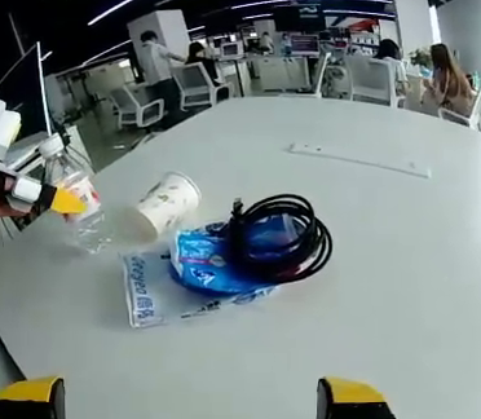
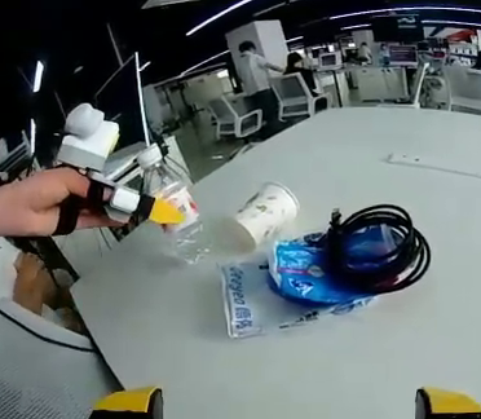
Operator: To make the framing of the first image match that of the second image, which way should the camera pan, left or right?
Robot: Left
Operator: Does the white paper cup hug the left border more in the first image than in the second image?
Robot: Yes
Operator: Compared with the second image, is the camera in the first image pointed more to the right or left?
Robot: Right
